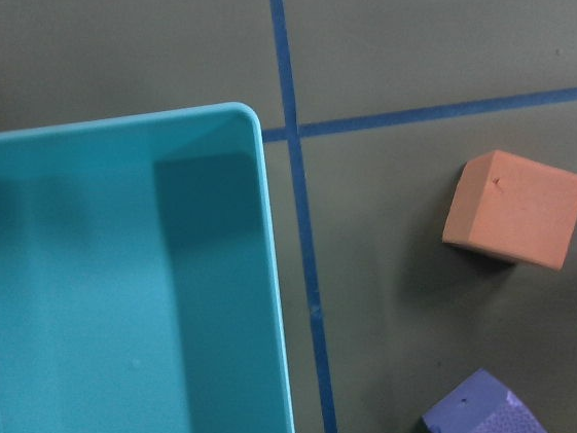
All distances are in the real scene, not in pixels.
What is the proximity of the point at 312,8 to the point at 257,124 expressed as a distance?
0.152 m

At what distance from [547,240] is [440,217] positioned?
0.077m

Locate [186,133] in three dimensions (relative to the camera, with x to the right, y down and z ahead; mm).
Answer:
(-63, -51, 296)

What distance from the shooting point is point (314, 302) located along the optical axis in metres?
0.361

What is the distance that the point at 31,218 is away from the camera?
0.363 meters

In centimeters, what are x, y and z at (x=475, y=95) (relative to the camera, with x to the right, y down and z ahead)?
(14.0, -9.1, 36.2)

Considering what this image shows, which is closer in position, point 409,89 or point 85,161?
point 85,161

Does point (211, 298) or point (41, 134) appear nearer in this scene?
point (41, 134)

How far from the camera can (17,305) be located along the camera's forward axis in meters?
0.362

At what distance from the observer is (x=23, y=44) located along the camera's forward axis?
366 millimetres

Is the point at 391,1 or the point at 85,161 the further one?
the point at 391,1

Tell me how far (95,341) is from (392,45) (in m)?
0.317

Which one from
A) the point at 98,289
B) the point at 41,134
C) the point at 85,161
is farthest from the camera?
the point at 98,289

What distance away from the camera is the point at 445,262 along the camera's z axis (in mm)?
360

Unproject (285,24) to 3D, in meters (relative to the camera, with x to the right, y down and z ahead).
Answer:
(-0.002, -0.145, 0.364)

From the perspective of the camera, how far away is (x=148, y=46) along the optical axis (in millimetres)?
365

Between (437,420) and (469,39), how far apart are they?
0.282 meters

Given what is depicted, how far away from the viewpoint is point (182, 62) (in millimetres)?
364

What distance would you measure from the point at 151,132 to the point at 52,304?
0.565 ft

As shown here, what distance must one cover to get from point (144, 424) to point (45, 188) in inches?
7.66

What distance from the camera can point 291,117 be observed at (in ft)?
1.192

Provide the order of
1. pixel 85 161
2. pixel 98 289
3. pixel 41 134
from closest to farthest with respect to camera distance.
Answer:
pixel 41 134 < pixel 85 161 < pixel 98 289

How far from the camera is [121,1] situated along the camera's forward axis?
0.365 meters
